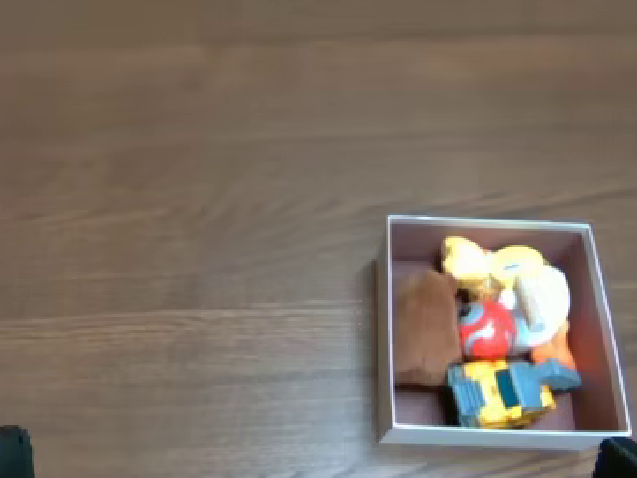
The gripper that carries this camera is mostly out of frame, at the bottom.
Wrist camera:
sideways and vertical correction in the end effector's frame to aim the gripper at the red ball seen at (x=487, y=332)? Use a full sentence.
The sideways and vertical offset from the gripper's axis to the red ball seen at (x=487, y=332) is 5.9 inches right and 8.3 inches down.
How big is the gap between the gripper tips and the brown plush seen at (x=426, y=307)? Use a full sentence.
The distance separating the brown plush seen at (x=426, y=307) from the fingertips is 16.2 inches.
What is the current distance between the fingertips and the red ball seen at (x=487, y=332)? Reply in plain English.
Distance from the fingertips to the red ball seen at (x=487, y=332): 17.1 inches.
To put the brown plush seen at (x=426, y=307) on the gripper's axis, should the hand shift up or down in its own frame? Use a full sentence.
In the gripper's frame, the vertical direction toward the brown plush seen at (x=426, y=307) is down.
